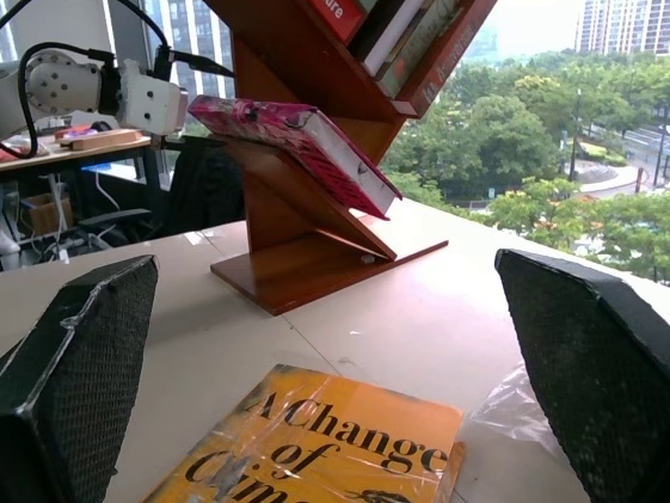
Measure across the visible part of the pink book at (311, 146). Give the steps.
Real size ≈ 19.3 cm
Edge pixels: (226, 99), (401, 197)
Size in the image = √((401 - 226)² + (197 - 99)²) = 201 px
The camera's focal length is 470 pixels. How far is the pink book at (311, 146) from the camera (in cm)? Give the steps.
Depth = focal length × real size / size in the image = 470 × 19.3 / 201 = 45.1 cm
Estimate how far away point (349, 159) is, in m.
0.41
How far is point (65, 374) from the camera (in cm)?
6.3
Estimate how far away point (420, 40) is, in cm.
53.9
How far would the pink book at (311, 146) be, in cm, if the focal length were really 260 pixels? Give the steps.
Depth = focal length × real size / size in the image = 260 × 19.3 / 201 = 25.0 cm
